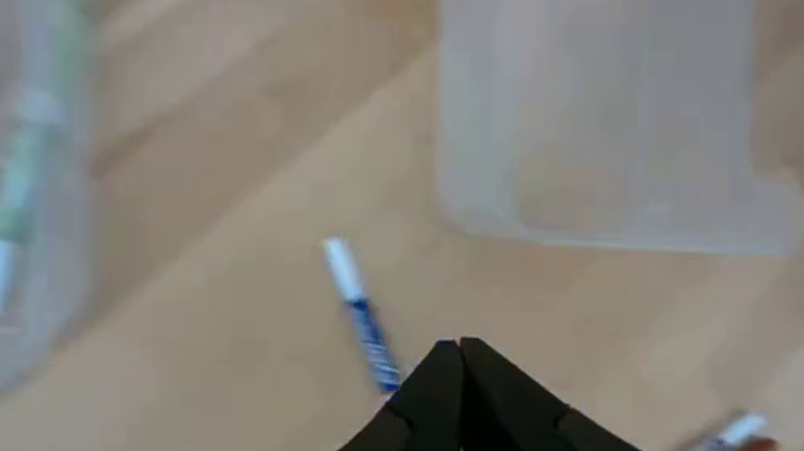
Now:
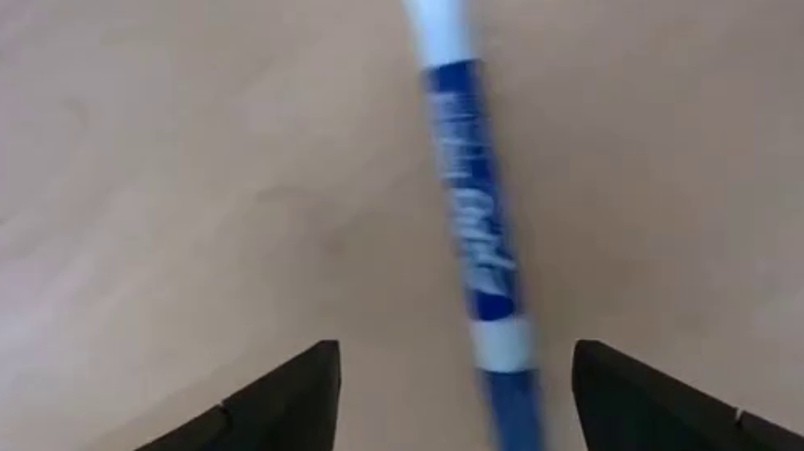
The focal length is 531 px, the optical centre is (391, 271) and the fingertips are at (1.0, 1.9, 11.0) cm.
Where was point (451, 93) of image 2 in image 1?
[361, 311]
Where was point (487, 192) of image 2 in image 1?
[380, 344]
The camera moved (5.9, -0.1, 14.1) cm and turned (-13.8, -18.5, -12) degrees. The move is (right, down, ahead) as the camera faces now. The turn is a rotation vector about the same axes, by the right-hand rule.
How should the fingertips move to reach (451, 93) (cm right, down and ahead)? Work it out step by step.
In image 1: (361, 311)
Lens distortion: small
Corrected for the turn = (361, 311) rotated by (13.8, 18.5, 12) degrees = (542, 192)
Parallax in y = 192 - 93 = 99 px
Pixels from centre = 192 - 271 = -79 px
Depth = (focal length * move down - pixels from centre * move ahead) / parallax = (531 * (-0.1) - (-79) * 14.1) / 99 = (-53.1 - (-1113.9)) / 99 = 1060.8 / 99 = 10.7 cm
Right of the camera = (x - centre x) * depth / focal length = (451 - 391) * 10.7 / 531 = 1.2 cm
Down from the camera = (y - centre y) * depth / focal length = (93 - 271) * 10.7 / 531 = -3.6 cm
From the fingertips = (right, down, depth) - fingertips = (1.2, -3.6, 10.7) - (1.0, 1.9, 11.0) = (0.2, -5.5, -0.3) cm
Would the fingertips close on that exact spot? no
